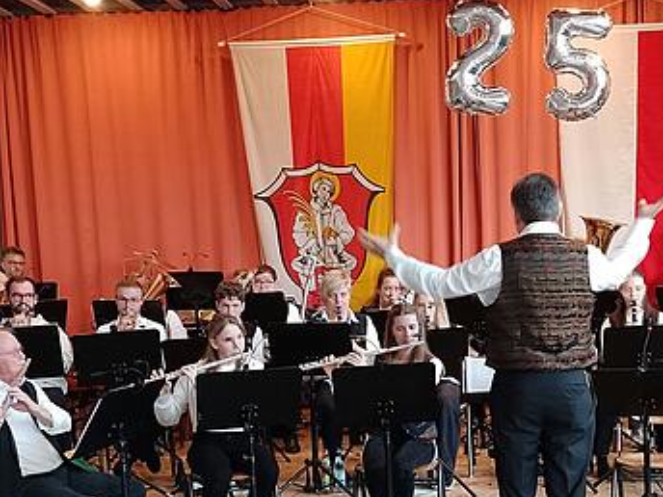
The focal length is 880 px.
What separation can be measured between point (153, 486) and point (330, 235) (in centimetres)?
370

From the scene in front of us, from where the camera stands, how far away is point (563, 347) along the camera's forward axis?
3326mm

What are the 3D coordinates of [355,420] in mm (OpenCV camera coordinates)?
(114, 794, 4030)

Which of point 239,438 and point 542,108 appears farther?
point 542,108

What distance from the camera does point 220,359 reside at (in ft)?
14.9

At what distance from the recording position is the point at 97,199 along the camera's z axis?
9307 millimetres

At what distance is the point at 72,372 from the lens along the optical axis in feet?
18.9

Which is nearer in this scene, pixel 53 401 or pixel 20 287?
pixel 53 401

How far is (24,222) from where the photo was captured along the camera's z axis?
9.46m

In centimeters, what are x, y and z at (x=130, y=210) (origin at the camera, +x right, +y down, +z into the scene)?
(-203, -37, 927)

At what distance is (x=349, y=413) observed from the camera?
4018 mm

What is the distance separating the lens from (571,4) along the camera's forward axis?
8.33 metres

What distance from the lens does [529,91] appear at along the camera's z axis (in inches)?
333

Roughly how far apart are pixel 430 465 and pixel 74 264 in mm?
5734

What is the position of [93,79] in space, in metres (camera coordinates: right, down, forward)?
(-2.37, -1.69, 9.23)

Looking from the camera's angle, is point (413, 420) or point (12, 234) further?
point (12, 234)

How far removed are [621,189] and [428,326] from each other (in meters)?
3.13

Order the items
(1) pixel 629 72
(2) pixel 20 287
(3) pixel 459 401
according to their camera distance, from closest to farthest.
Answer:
(3) pixel 459 401 → (2) pixel 20 287 → (1) pixel 629 72

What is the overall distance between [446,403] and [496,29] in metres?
2.64

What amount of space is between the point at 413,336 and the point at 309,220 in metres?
4.14

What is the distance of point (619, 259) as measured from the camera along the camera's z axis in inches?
135

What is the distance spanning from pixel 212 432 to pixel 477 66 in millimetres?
3110

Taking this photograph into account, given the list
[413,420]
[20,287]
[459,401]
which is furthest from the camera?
[20,287]
